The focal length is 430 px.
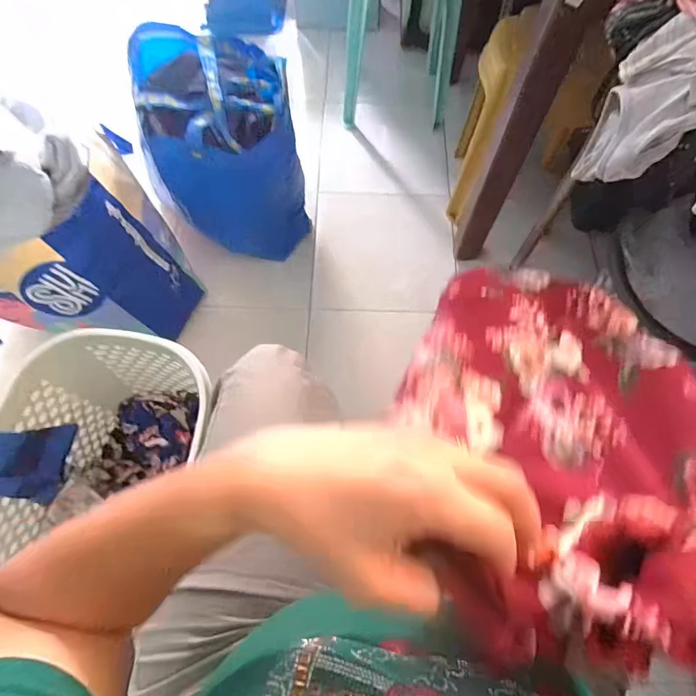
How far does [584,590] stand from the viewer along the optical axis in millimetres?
194

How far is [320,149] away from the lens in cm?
135.7

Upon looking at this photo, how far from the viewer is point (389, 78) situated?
1665 millimetres

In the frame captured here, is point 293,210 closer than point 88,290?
No

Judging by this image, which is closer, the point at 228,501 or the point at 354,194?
the point at 228,501

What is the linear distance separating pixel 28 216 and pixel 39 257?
0.08 metres

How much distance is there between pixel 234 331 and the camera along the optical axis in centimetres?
110.7

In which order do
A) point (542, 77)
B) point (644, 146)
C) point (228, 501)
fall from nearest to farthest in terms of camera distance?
point (228, 501)
point (644, 146)
point (542, 77)

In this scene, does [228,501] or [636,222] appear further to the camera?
[636,222]

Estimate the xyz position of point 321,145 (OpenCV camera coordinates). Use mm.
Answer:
(-84, -644, 1367)

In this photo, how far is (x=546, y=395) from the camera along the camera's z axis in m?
0.37

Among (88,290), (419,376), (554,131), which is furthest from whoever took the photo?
(554,131)

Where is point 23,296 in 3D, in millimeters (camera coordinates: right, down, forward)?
(-622, -98, 826)

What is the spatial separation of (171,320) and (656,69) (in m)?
0.98

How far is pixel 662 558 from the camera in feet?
0.66

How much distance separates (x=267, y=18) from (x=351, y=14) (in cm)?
59.4

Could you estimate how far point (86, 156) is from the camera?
825mm

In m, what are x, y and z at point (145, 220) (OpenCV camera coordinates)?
(-0.452, -0.285, 0.959)

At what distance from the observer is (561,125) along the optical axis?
0.98 metres

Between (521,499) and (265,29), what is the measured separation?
184.9cm

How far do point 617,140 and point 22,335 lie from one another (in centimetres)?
113.7

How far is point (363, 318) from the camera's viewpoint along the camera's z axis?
114.4 cm

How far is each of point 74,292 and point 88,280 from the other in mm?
39
